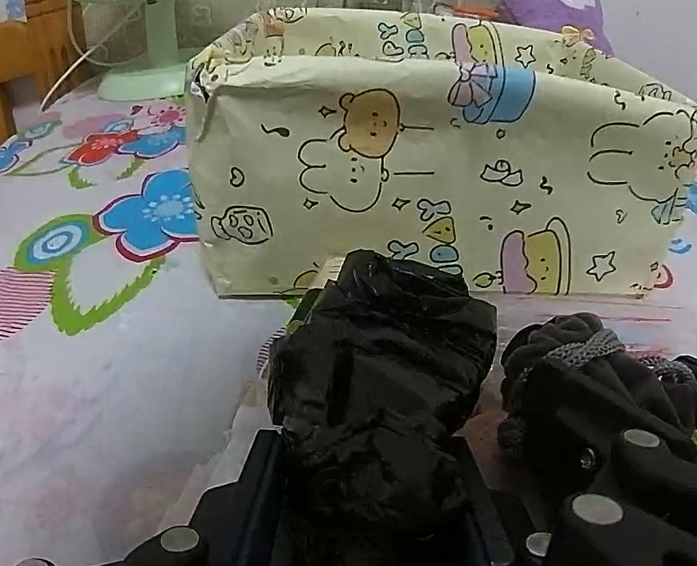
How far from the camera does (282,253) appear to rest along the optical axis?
7.39 inches

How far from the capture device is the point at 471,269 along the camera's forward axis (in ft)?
0.641

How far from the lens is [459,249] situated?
190 millimetres

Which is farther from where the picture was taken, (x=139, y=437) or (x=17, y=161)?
(x=17, y=161)

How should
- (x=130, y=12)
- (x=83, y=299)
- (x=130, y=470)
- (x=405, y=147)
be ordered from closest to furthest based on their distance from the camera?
(x=130, y=470) → (x=405, y=147) → (x=83, y=299) → (x=130, y=12)

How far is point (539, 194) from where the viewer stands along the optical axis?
0.176 m

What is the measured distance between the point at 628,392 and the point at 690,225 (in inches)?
9.85

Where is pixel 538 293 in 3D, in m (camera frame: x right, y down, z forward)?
(0.080, 0.004, 0.203)

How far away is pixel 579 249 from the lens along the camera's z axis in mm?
189

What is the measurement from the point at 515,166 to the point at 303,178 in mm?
74

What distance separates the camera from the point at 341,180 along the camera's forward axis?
169 millimetres

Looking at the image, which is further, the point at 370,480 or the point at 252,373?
the point at 252,373

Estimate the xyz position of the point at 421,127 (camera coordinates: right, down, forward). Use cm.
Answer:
(2.4, -5.1, 16.0)

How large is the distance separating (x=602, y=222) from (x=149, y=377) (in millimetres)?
183

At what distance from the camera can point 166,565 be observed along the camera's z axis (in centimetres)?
6.3

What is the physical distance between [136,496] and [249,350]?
0.070 metres

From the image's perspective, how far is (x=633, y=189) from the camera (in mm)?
173

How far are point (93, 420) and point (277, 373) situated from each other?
90 millimetres

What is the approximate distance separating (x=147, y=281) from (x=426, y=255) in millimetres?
124

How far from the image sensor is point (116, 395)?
164 millimetres

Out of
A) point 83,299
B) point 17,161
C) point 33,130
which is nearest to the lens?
point 83,299

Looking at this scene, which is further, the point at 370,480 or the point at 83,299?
the point at 83,299

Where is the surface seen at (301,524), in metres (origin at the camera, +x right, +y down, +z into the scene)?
(-0.010, 0.050, 0.097)
